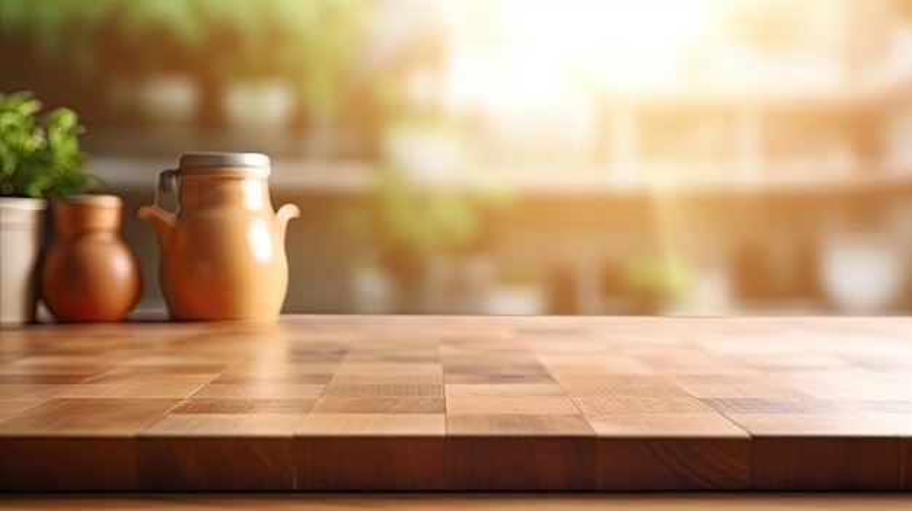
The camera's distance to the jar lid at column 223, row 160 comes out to 1.56 m.
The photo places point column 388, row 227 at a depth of 1.75 m.
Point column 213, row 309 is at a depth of 1.55 m.
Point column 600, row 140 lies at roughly 1.76 m from the camera.
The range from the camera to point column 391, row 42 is 1.74 m.
